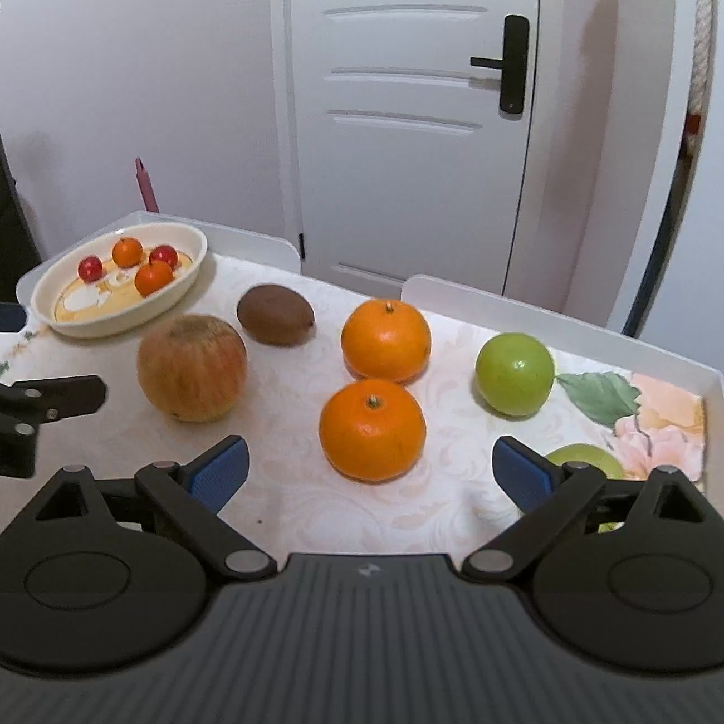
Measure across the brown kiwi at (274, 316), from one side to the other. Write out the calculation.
True size ≈ 4.7 cm
Edges: (266, 345), (284, 286)
Size in pixels = √((284 - 266)² + (345 - 286)²) = 62 px
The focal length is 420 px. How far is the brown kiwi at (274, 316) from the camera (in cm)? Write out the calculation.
Distance from the camera = focal length × true size / size in pixels = 420 × 4.7 / 62 = 31.8 cm
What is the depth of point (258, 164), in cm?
123.5
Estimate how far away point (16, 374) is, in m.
0.279
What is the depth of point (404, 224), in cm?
126.3
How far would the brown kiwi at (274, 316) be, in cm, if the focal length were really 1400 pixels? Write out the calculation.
Distance from the camera = focal length × true size / size in pixels = 1400 × 4.7 / 62 = 106.1 cm
